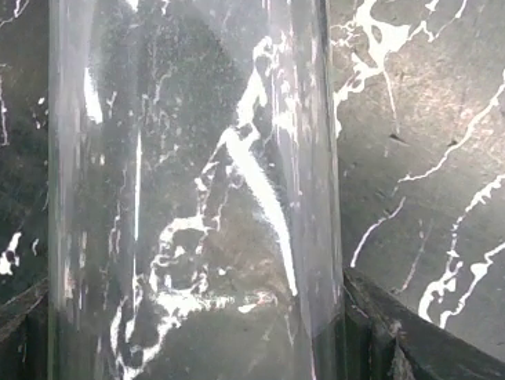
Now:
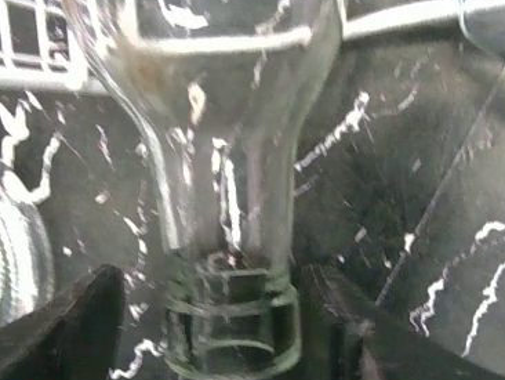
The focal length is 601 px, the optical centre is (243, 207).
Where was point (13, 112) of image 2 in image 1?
out of view
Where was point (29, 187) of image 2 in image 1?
out of view
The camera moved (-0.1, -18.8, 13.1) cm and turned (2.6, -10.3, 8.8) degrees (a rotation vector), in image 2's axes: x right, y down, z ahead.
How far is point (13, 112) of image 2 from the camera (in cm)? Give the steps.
Same point in image 1: out of view, so can't triangulate
Estimated depth ≈ 18.9 cm
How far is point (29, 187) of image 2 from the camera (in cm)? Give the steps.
Same point in image 1: out of view, so can't triangulate
Estimated depth ≈ 19.0 cm
